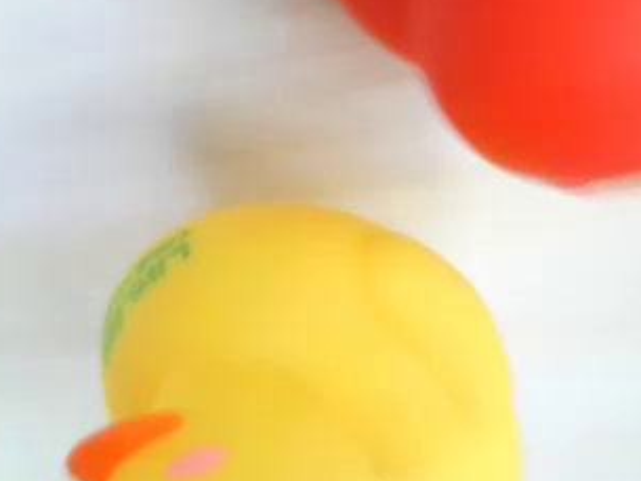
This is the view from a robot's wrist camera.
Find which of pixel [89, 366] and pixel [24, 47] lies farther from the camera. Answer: pixel [89, 366]
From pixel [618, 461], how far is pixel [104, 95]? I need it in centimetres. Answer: ~13.2 cm
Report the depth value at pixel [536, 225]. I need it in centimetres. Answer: ~15.0 cm
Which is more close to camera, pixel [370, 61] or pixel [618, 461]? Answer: pixel [370, 61]
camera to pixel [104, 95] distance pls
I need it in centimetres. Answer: ~14.1 cm
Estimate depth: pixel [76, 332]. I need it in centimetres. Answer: ~15.6 cm
